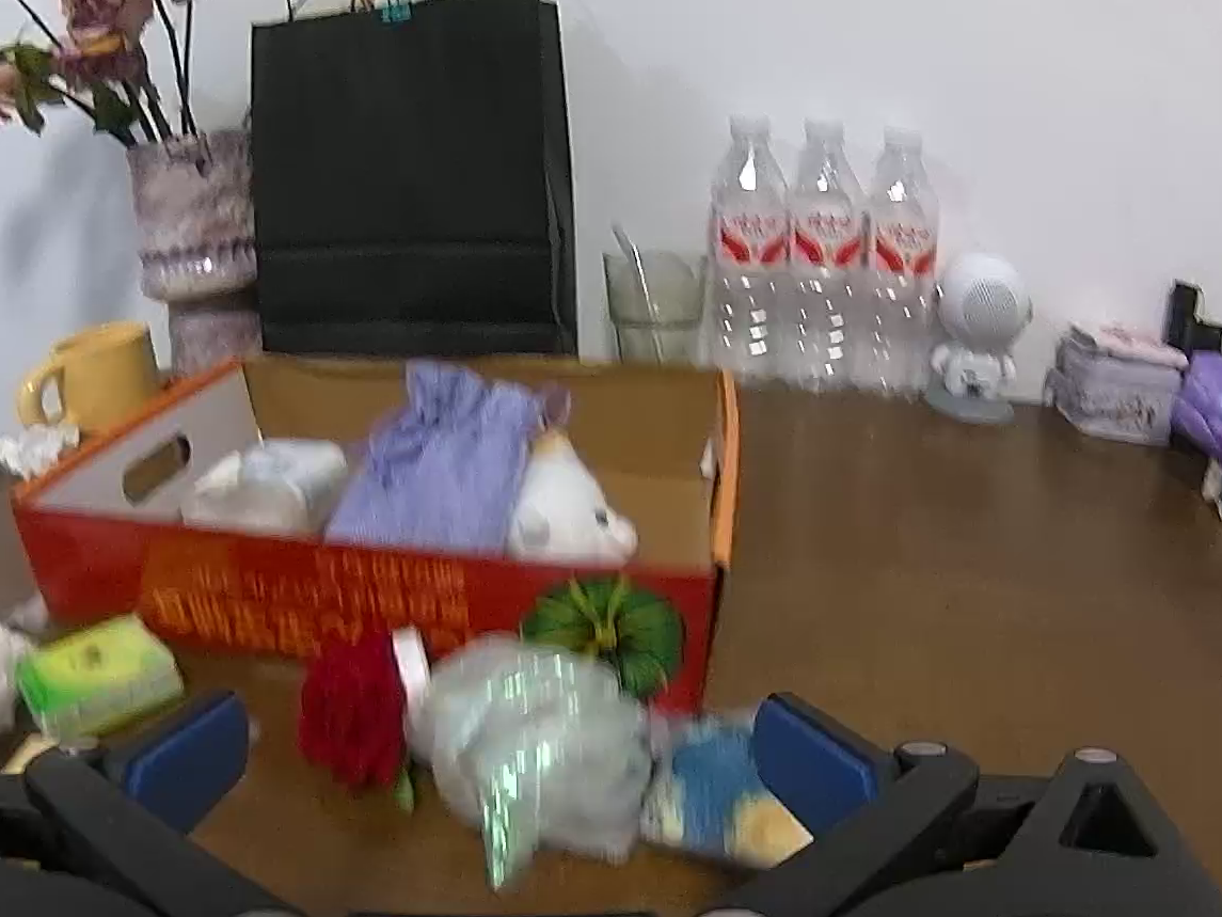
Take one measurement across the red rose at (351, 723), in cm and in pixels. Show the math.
Actual size ≈ 4.9 cm
Endpoints: (351, 645), (351, 786)
Size in the image = 786 - 645 = 141 px
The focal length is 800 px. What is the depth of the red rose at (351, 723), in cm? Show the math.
Depth = focal length * actual size / size in the image = 800 * 4.9 / 141 = 27.8 cm
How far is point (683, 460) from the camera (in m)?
0.475
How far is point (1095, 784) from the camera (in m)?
0.070
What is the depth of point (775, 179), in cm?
56.7
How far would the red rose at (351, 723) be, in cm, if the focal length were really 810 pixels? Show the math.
Depth = focal length * actual size / size in the image = 810 * 4.9 / 141 = 28.1 cm
